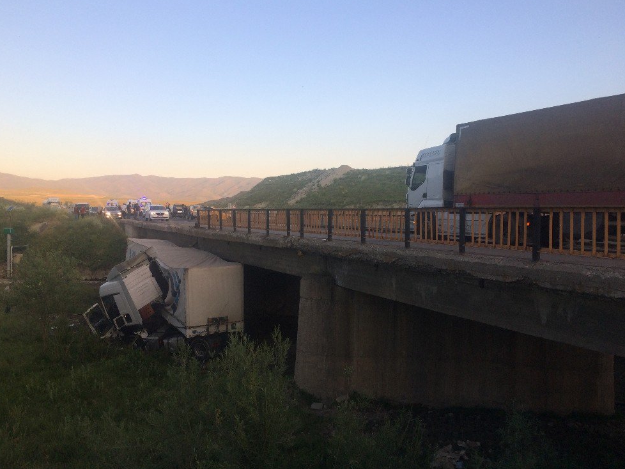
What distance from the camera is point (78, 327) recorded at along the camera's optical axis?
1686cm

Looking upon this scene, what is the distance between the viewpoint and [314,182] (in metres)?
73.7

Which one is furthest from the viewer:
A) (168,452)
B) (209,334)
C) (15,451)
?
(209,334)

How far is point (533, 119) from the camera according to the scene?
10.1 m

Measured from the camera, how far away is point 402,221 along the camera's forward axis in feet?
32.2

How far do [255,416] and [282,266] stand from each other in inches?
351

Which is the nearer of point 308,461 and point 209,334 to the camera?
point 308,461

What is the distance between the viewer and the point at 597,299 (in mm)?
5575

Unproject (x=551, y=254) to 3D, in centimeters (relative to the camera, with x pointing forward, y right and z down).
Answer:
(747, 376, 32)

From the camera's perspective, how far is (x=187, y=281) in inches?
561

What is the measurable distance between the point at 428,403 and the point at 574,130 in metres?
6.57

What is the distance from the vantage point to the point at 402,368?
36.3 ft

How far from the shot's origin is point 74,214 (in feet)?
165

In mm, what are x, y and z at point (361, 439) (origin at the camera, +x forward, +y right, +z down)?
(5398, 554, 2319)

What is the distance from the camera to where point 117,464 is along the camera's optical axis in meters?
5.90

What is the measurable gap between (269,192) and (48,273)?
61.0 meters

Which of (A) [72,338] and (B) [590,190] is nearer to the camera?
(B) [590,190]

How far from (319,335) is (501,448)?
4.47m

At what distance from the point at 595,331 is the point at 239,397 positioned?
4.25 metres

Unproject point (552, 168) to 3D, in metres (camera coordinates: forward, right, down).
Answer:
(9.44, 4.77, -1.31)

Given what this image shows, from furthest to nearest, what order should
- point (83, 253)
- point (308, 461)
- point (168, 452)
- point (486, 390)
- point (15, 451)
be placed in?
point (83, 253) > point (486, 390) > point (15, 451) > point (308, 461) > point (168, 452)

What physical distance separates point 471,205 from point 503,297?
4.56 meters

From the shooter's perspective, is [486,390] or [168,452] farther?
[486,390]
